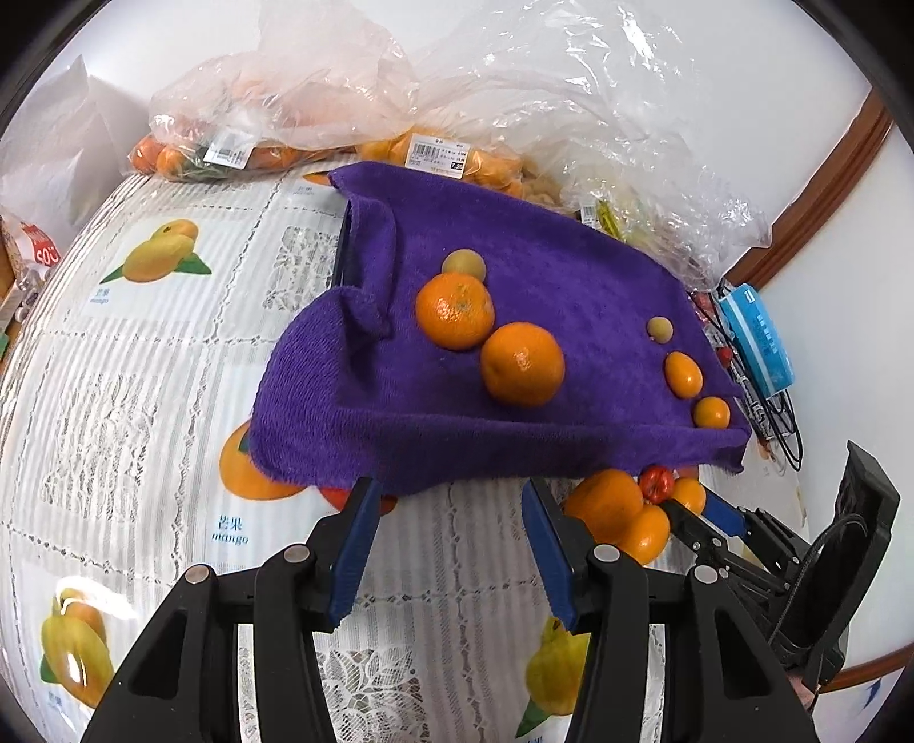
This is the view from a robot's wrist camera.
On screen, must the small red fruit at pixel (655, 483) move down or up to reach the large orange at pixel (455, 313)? up
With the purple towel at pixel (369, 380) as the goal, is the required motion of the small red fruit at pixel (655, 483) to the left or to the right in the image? left
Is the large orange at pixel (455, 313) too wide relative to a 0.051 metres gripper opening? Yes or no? no
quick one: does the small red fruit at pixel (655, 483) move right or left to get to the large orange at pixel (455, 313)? left
